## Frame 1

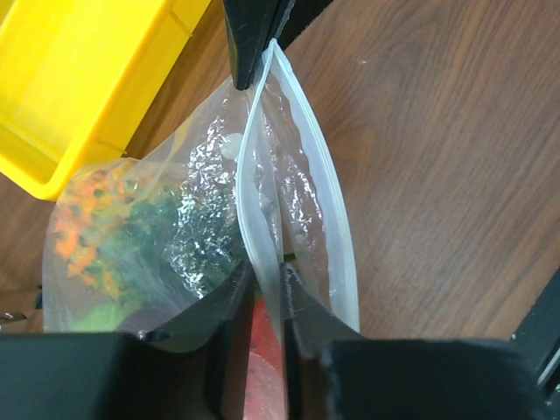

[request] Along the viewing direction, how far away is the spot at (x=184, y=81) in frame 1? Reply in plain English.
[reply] The camera is 12.6 inches from the spot at (x=184, y=81) in frame 1.
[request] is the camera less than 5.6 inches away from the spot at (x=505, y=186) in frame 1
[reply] no
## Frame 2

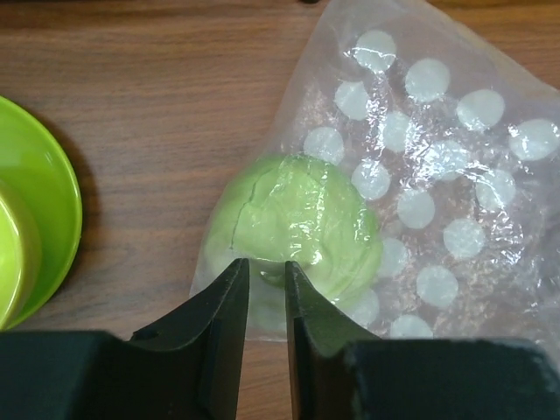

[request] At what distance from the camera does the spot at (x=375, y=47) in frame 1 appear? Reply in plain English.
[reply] Around 11.2 inches.
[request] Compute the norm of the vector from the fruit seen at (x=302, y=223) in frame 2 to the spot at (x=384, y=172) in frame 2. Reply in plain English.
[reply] The distance is about 4.2 inches.
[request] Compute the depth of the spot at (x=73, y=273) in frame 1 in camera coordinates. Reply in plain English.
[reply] The depth is 8.4 inches.
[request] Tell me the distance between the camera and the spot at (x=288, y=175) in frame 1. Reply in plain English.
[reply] That's 5.6 inches.
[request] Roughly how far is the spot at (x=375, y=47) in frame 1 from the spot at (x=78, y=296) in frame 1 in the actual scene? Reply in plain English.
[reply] My estimate is 11.4 inches.
